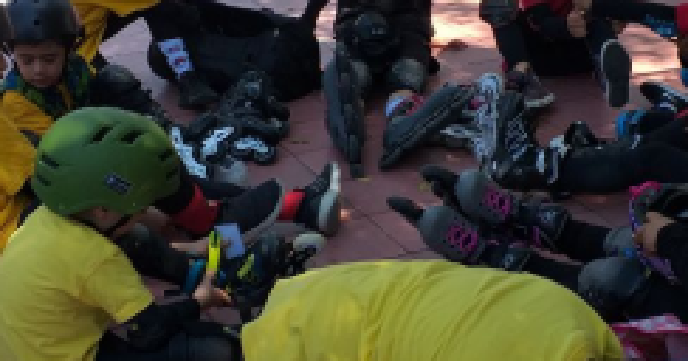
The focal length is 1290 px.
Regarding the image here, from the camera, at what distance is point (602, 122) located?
5515mm

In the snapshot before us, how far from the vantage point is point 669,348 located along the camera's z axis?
11.0 feet

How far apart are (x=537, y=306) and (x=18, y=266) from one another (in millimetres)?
1727

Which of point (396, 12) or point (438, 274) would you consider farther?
point (396, 12)

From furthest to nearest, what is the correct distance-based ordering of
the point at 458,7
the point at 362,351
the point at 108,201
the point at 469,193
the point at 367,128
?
1. the point at 458,7
2. the point at 367,128
3. the point at 469,193
4. the point at 108,201
5. the point at 362,351

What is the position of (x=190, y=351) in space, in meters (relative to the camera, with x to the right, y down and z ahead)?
(-0.42, 0.47, 3.63)

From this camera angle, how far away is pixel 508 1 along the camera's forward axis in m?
5.58

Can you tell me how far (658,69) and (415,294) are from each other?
4021 millimetres

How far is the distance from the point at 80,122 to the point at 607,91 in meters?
2.68

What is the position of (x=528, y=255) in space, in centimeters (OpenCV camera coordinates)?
(55, 22, 385)

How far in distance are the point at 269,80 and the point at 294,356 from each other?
11.2 ft

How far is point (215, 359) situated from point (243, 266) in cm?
35

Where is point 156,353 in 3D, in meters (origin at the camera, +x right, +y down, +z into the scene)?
(-0.52, 0.48, 3.66)

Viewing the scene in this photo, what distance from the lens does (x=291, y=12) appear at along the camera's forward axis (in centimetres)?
734

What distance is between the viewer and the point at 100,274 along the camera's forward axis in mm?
3413

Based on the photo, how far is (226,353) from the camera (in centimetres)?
364

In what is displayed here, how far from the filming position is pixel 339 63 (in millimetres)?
5392

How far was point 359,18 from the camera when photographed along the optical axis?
5.77 m

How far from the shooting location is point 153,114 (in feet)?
17.7

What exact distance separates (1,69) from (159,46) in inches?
78.7

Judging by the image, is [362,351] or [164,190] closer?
[362,351]

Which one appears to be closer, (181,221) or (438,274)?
(438,274)

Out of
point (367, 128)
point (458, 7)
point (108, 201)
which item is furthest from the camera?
point (458, 7)
